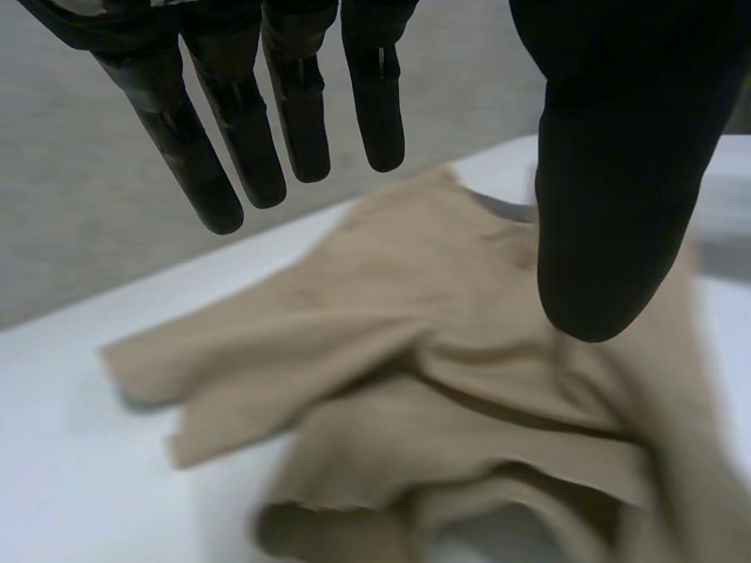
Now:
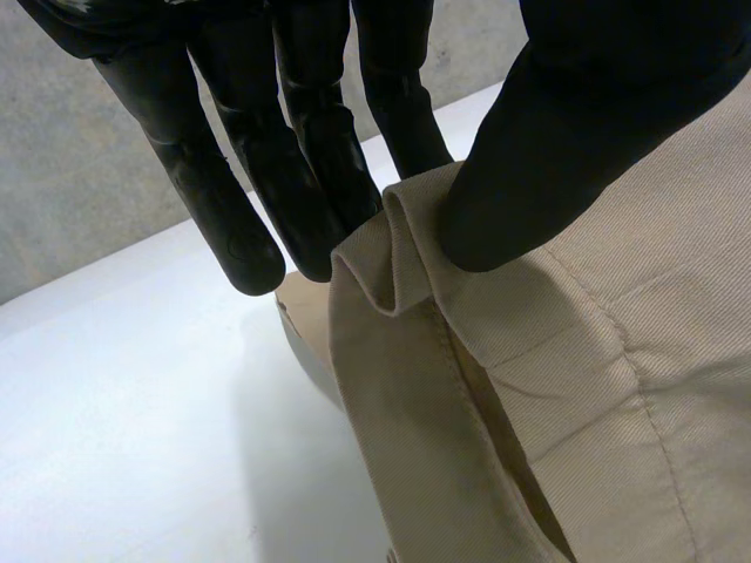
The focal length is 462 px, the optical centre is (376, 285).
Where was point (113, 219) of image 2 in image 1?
[3, 299]
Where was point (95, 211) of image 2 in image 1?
out of view
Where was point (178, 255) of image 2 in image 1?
[66, 338]
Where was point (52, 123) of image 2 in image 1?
out of view
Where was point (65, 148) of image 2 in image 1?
out of view
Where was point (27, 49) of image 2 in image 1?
out of view
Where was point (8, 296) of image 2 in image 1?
out of view
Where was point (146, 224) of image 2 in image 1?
[39, 304]
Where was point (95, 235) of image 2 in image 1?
out of view
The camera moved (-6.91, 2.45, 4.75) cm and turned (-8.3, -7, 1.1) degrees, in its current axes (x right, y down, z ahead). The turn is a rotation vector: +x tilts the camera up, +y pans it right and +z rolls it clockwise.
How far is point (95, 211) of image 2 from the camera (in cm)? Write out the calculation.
Same point in image 1: out of view, so can't triangulate
Estimated depth: about 63.7 cm
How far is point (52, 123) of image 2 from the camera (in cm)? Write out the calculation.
Same point in image 1: out of view, so can't triangulate
Estimated depth: about 58.1 cm
